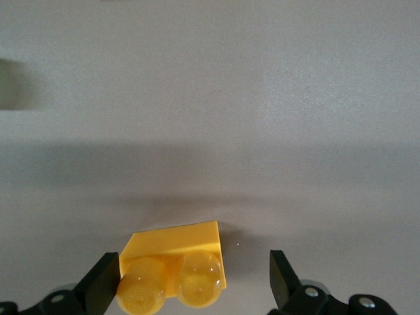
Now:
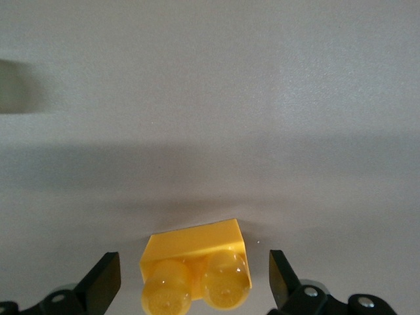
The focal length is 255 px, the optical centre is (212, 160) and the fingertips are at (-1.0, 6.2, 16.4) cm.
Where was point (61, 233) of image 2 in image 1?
[46, 228]
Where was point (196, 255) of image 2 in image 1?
[174, 254]
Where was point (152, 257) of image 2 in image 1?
[132, 254]
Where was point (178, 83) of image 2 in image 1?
[165, 87]
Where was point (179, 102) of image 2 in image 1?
[165, 106]
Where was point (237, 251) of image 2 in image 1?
[213, 252]
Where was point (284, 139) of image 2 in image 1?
[266, 145]
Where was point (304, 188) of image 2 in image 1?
[284, 193]
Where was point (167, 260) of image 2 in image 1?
[146, 258]
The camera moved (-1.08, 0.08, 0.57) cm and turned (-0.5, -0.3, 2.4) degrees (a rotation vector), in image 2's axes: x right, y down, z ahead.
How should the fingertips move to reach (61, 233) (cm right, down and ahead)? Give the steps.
Match in image 1: (46, 228)
Lens distortion: small
With the camera's turn undone = (46, 228) rotated by (0.5, 0.3, -2.4) degrees = (51, 232)
Disparity in x = 51 - 61 = -10 px
Pixels from centre = 51 - 212 = -161 px
Depth = (focal length · move right - pixels from centre · move ahead) / disparity = (255 · (-1.08) - (-161) · 0.57) / (-10) = (-275.4 - (-91.77)) / (-10) = -183.63 / (-10) = 18.4 cm
Right of the camera = (x - centre x) · depth / focal length = (61 - 212) · 18.4 / 255 = -10.9 cm
Down from the camera = (y - centre y) · depth / focal length = (233 - 160) · 18.4 / 255 = 5.3 cm
From the fingertips = (right, down, depth) - fingertips = (-10.9, 5.3, 18.4) - (-1.0, 6.2, 16.4) = (-9.9, -0.9, 2.0) cm
If I closed now, would that point be between the fingertips? no
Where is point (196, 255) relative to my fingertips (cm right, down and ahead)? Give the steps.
Match in image 1: (174, 254)
Lens distortion: small
With the camera's turn undone = (174, 254) rotated by (0.5, 0.3, -2.4) degrees = (179, 253)
Disparity in x = 179 - 196 = -17 px
Pixels from centre = 179 - 212 = -33 px
Depth = (focal length · move right - pixels from centre · move ahead) / disparity = (255 · (-1.08) - (-33) · 0.57) / (-17) = (-275.4 - (-18.81)) / (-17) = -256.59 / (-17) = 15.1 cm
Right of the camera = (x - centre x) · depth / focal length = (196 - 212) · 15.1 / 255 = -0.9 cm
Down from the camera = (y - centre y) · depth / focal length = (255 - 160) · 15.1 / 255 = 5.6 cm
From the fingertips = (right, down, depth) - fingertips = (-0.9, 5.6, 15.1) - (-1.0, 6.2, 16.4) = (0.1, -0.6, -1.3) cm
If I closed now, would that point be between the fingertips? yes
